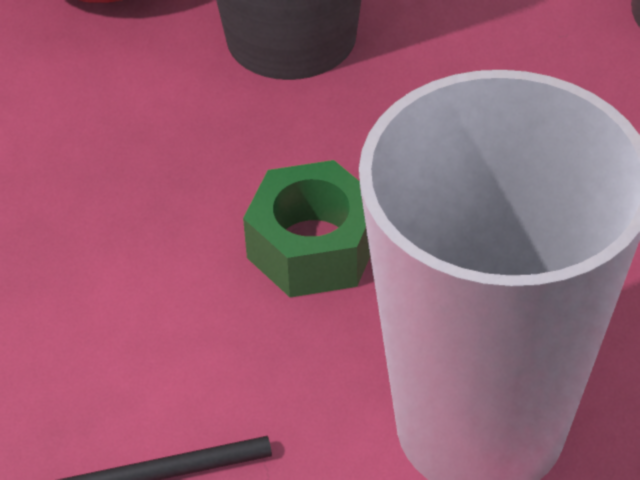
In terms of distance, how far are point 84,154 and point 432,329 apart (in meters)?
0.201

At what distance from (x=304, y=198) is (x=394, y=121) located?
0.120m

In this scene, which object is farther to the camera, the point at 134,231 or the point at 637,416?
the point at 134,231

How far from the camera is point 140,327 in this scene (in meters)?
0.487

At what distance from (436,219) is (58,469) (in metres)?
0.135

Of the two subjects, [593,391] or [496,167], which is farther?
[593,391]

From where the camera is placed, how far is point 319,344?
0.481 meters

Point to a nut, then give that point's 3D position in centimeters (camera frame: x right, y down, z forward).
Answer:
(303,203), at (-0.5, -1.2, 50.7)

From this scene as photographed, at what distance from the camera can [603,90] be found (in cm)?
55.2

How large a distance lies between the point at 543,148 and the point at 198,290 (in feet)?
0.454

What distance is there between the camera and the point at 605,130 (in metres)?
0.390

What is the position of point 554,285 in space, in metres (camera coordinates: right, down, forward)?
(0.054, 0.011, 0.354)

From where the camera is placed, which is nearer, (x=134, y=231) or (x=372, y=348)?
(x=372, y=348)

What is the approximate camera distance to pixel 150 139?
0.541m

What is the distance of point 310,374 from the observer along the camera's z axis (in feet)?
1.553

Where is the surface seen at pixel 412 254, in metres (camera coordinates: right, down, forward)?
(0.022, 0.003, 0.358)

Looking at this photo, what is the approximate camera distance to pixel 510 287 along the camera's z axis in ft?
1.156

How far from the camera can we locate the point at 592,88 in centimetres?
55.2
